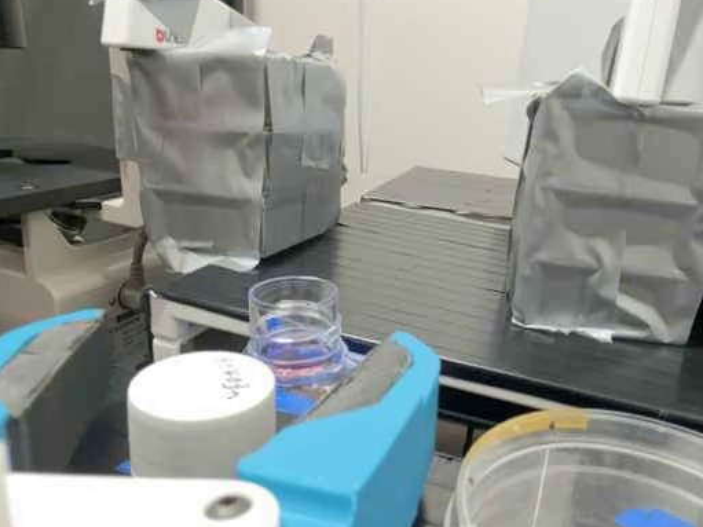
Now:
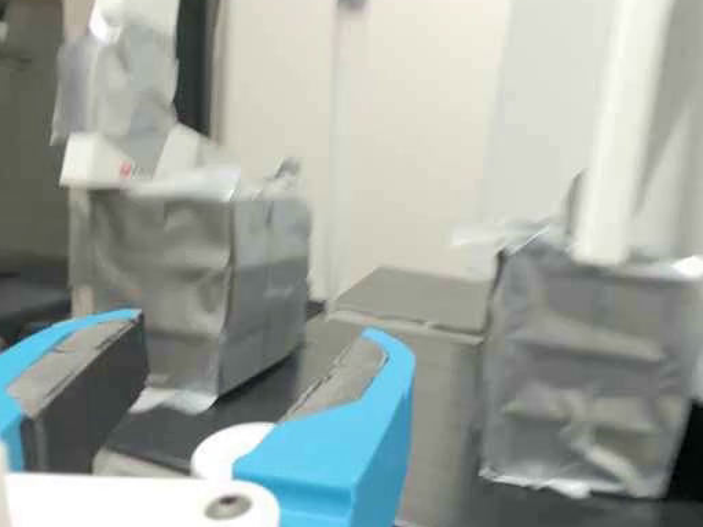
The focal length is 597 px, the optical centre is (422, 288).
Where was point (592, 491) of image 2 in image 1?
[618, 337]
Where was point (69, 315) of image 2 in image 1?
[118, 193]
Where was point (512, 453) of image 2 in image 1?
[541, 302]
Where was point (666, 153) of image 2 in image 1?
out of view
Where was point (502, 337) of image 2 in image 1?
[534, 186]
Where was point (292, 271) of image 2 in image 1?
[327, 143]
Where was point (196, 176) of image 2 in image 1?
[228, 36]
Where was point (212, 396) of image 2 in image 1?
[255, 260]
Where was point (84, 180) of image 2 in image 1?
[122, 43]
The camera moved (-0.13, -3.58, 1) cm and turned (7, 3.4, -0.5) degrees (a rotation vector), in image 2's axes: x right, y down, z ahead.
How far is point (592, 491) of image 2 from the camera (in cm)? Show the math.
Match in image 1: (618, 337)
Lens distortion: small
Corrected for the turn = (618, 337) rotated by (-7, -3.4, 0.5) degrees = (582, 412)
Shift in y = 412 - 491 = -79 px
Pixels from centre = 412 - 288 = 124 px
Depth = (focal length * move down - pixels from centre * move ahead) / shift = (597 * (-3.58) - 124 * 1) / (-79) = (-2137.26 - 124) / (-79) = -2261.26 / (-79) = 28.6 cm
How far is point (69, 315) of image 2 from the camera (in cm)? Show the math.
Match in image 1: (118, 193)
Lens distortion: small
Corrected for the turn = (118, 193) rotated by (-7, -3.4, 0.5) degrees = (77, 262)
Shift in y = 262 - 315 = -53 px
Pixels from centre = 262 - 288 = -26 px
Depth = (focal length * move down - pixels from centre * move ahead) / shift = (597 * (-3.58) - (-26) * 1) / (-53) = (-2137.26 - (-26)) / (-53) = -2111.26 / (-53) = 39.8 cm
